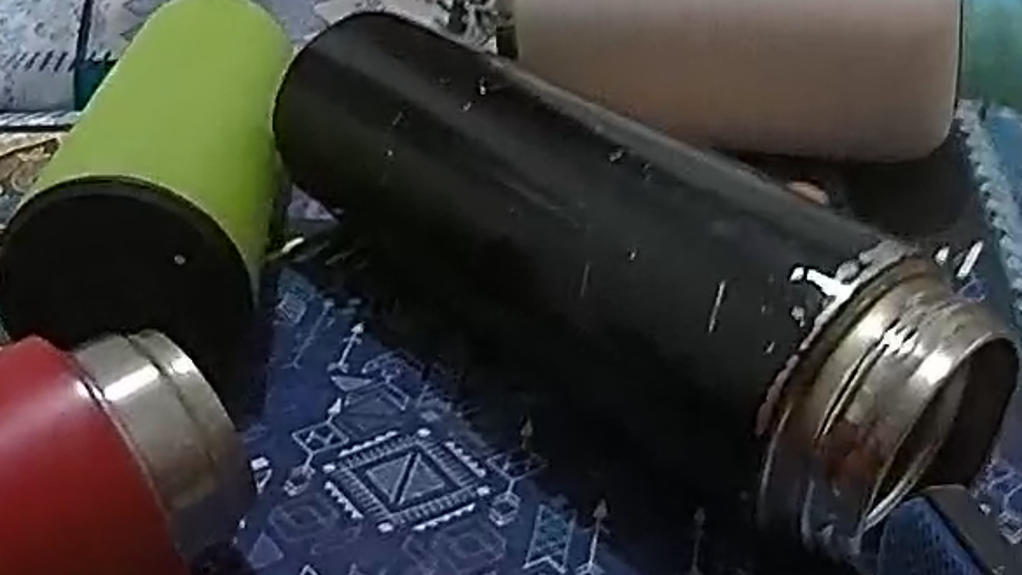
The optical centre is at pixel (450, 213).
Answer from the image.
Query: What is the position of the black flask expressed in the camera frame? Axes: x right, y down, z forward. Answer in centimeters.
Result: (3.8, 1.8, 19.5)
